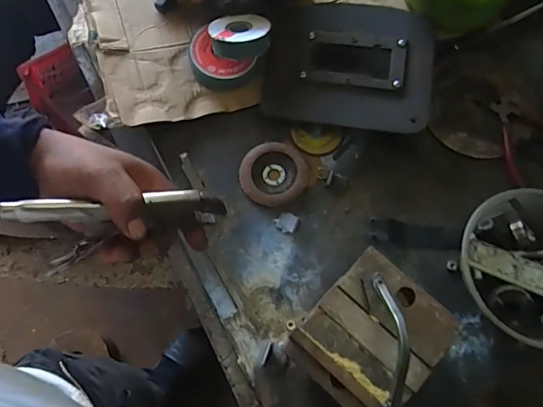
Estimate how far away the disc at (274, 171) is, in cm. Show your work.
Edges: (238, 174), (309, 174)
Physical size ≈ 9.2 cm
Apparent size = 309 − 238 = 71 px
Focal length ≈ 460 px
Distance from the camera = focal length × physical size ÷ apparent size = 460 × 9.2 ÷ 71 = 59.6 cm
